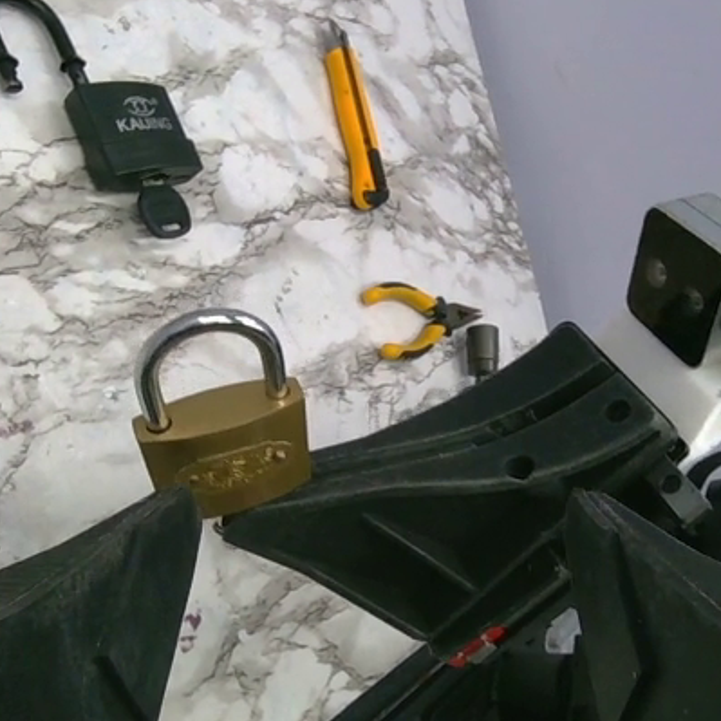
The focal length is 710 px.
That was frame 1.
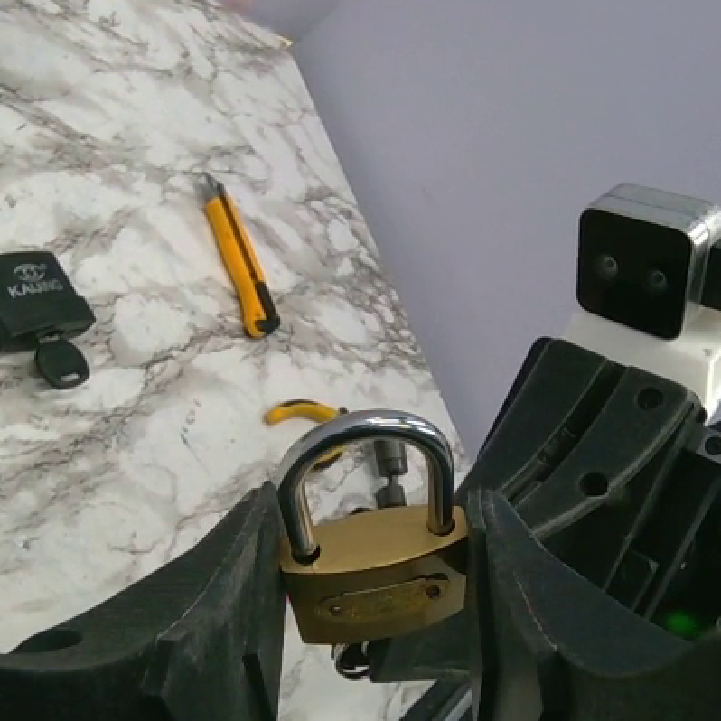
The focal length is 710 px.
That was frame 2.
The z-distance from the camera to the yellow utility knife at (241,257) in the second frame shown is fifty-seven centimetres.
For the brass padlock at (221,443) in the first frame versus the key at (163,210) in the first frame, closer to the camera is the brass padlock.
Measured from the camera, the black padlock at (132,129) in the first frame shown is thirty-five centimetres away.
